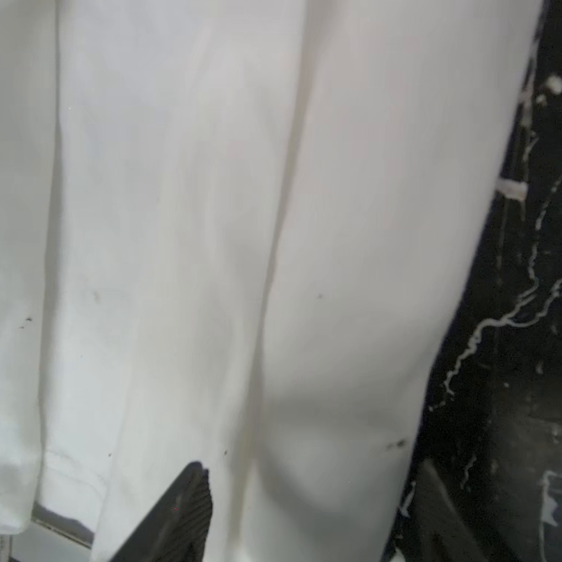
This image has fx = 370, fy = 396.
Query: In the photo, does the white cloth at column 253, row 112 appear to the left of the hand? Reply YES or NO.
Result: YES
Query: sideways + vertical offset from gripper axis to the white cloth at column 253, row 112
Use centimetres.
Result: 1.8 cm to the left, then 7.8 cm up
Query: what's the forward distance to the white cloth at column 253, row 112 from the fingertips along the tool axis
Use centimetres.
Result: 4.3 cm
